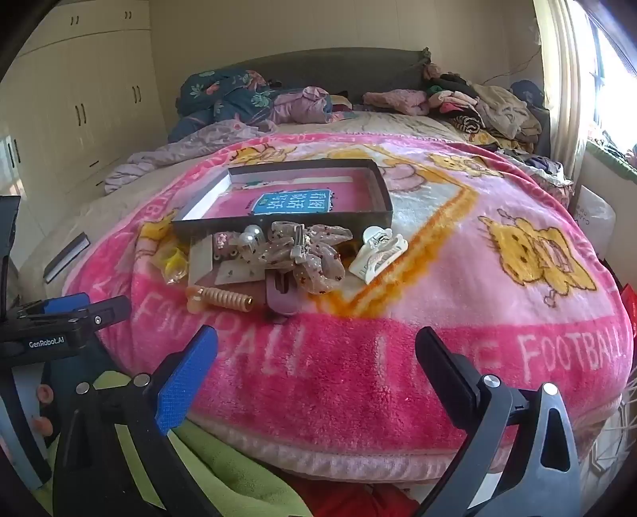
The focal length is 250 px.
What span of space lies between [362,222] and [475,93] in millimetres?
1937

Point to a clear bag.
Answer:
[174, 267]

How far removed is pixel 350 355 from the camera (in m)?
0.193

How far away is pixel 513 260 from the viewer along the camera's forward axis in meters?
0.248

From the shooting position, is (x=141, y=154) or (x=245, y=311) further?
(x=141, y=154)

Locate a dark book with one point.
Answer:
(66,259)

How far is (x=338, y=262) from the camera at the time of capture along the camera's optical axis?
23.9cm

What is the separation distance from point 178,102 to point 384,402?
177.5 cm

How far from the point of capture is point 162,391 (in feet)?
0.197

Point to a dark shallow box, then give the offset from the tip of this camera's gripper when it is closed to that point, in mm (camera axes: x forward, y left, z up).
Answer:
(318, 219), offset (155, -1, 85)

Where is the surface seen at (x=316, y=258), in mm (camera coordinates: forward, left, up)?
(230, 0, 3)

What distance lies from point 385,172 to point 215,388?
1.626 feet

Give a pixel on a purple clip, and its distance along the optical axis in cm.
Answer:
[281,296], 22.5 cm

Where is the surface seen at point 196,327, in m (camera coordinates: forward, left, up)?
(0.228, 0.126, -0.070)

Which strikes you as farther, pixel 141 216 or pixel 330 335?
pixel 141 216

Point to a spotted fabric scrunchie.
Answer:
(315, 259)

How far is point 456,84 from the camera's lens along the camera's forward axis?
1257 millimetres

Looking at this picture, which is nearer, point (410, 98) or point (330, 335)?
point (330, 335)

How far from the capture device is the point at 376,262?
0.248 metres

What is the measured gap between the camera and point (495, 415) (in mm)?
45

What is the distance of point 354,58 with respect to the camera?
1.524 metres

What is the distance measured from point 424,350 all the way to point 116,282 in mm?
418

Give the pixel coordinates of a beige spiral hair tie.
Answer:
(221,299)
